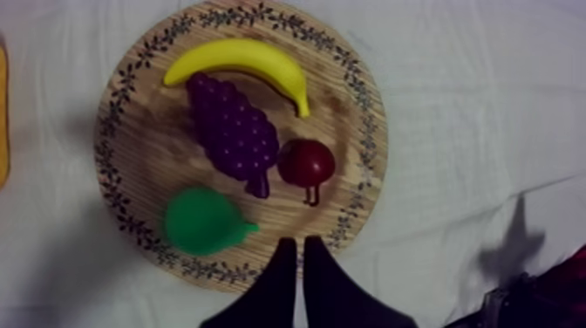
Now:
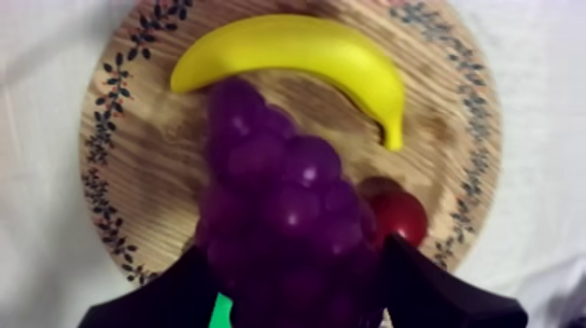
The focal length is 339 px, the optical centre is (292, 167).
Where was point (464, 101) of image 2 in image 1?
[349, 84]
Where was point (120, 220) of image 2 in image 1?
[120, 178]
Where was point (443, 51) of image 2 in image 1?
[330, 55]
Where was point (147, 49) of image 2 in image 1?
[148, 61]
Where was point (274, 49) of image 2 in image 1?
[225, 53]
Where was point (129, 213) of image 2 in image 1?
[128, 172]
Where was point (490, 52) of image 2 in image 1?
[362, 53]
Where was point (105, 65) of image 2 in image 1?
[120, 71]
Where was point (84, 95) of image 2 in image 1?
[103, 90]
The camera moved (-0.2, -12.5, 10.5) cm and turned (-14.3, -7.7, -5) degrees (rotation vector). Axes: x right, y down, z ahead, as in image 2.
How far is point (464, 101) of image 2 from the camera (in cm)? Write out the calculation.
Match in image 1: (349, 84)
Lens distortion: too large to triangulate
Depth ≈ 22.2 cm
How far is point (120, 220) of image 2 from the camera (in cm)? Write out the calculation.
Match in image 1: (120, 178)
Lens distortion: too large to triangulate
Depth ≈ 23.4 cm
